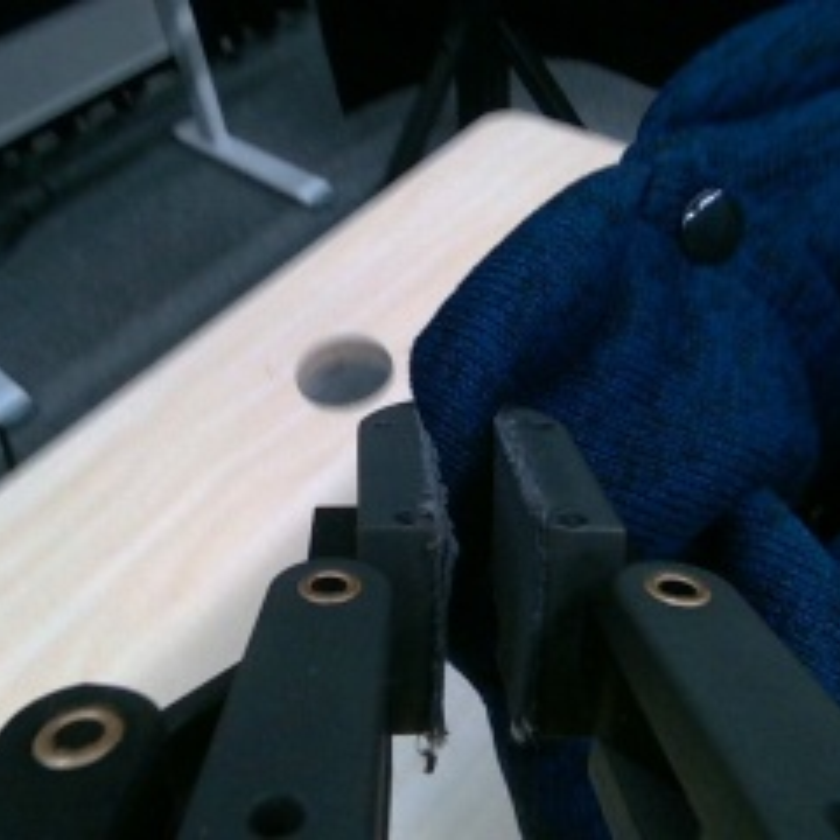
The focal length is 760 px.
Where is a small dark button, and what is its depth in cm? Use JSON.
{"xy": [712, 218], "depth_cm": 13.5}
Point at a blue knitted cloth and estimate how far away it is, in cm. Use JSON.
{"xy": [827, 397], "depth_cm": 14.2}
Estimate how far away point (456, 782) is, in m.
0.260
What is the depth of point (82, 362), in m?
1.475
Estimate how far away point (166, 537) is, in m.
0.338
